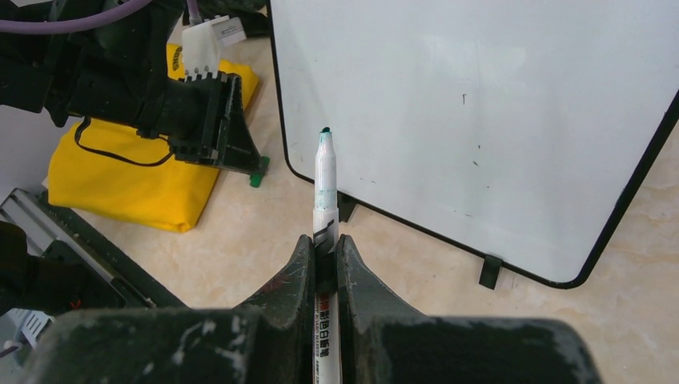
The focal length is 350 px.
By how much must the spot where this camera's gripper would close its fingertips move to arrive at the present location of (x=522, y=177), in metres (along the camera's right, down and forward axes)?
(0.128, -0.032, 0.085)

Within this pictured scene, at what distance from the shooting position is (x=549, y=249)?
24.6cm

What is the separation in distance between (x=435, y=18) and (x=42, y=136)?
28.82 inches

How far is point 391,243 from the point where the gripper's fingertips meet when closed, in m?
0.207

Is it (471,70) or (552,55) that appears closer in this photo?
(552,55)

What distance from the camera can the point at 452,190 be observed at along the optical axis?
274 millimetres

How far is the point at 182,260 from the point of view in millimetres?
429

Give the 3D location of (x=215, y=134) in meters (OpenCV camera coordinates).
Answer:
(-0.126, -0.061, 0.350)

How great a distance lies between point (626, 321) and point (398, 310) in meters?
0.287

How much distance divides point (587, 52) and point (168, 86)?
1.043 feet

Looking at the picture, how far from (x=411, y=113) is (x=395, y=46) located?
0.050m

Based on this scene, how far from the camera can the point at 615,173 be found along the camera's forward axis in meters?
0.199

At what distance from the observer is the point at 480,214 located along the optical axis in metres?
0.268

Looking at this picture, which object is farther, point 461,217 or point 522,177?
point 461,217

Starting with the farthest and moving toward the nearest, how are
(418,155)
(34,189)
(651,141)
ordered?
(34,189) → (418,155) → (651,141)

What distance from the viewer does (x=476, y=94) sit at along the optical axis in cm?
22.7

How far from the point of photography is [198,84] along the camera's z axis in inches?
13.65

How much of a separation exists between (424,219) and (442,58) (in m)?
0.136

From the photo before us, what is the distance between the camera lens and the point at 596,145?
0.198 metres

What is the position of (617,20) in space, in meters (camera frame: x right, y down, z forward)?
(0.136, -0.085, 0.167)

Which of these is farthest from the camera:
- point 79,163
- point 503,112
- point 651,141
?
point 79,163

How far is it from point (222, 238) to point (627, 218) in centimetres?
40.7

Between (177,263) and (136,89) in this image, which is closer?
(136,89)

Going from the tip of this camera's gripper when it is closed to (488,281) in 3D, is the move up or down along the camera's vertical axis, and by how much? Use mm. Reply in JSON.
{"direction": "down", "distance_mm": 51}

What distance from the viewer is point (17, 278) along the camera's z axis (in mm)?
374

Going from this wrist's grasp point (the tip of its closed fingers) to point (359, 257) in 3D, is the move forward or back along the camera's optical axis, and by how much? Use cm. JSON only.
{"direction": "back", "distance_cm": 3.6}

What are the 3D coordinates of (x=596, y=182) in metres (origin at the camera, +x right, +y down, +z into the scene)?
(0.155, -0.007, 0.207)
